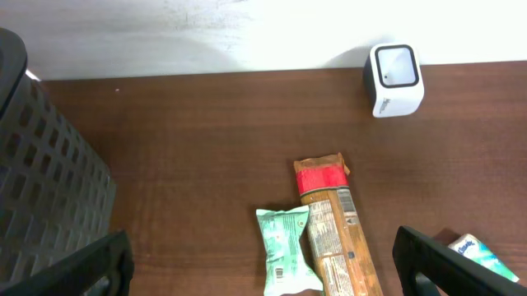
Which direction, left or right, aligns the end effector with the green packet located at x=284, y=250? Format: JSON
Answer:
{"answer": "right"}
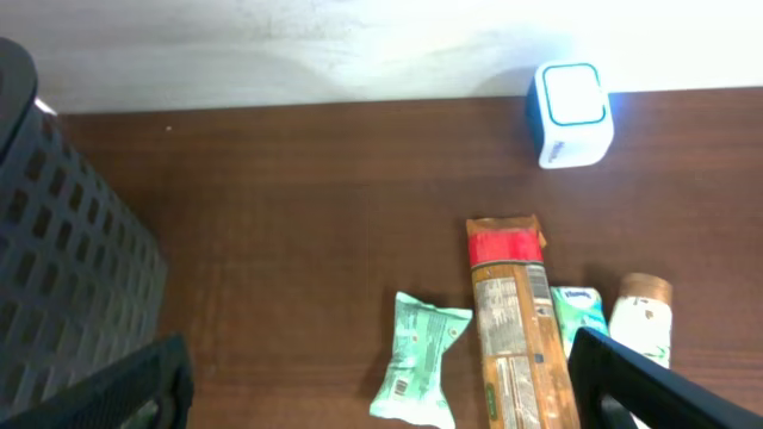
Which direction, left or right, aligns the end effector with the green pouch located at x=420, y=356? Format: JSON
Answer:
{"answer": "right"}
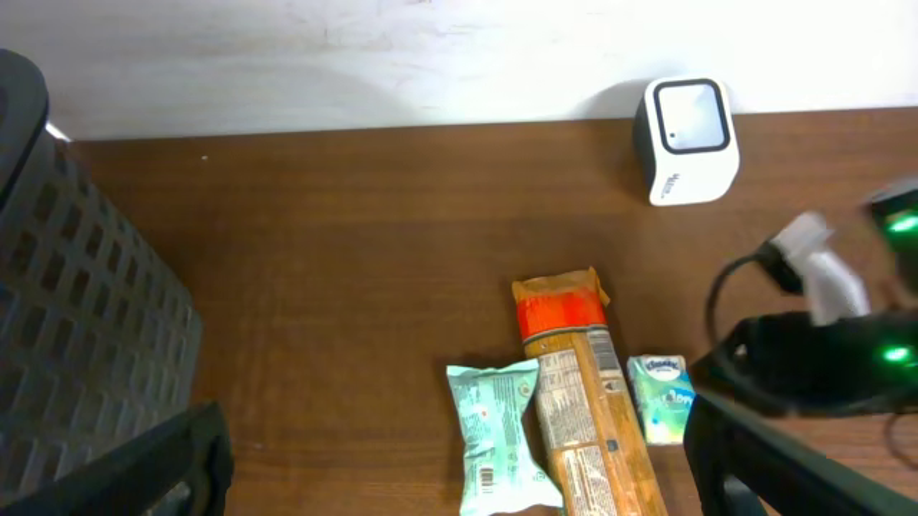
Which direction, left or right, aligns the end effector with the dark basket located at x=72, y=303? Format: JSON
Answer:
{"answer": "left"}
